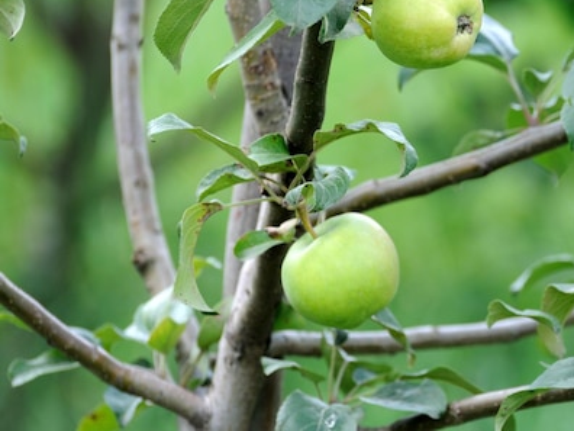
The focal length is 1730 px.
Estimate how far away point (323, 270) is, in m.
0.928
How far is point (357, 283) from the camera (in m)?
0.934
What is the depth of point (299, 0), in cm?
81.0
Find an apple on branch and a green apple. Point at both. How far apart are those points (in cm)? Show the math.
Apple on branch: pixel (425, 13), depth ≈ 86.4 cm
Green apple: pixel (341, 272), depth ≈ 93.1 cm
Offset across the image ≈ 14.2 cm
Depth offset = 93.1 − 86.4 = 6.7 cm
Straight-line distance = √(offset across the image² + depth offset²) = √(14.2² + 6.7²) = 15.7 cm
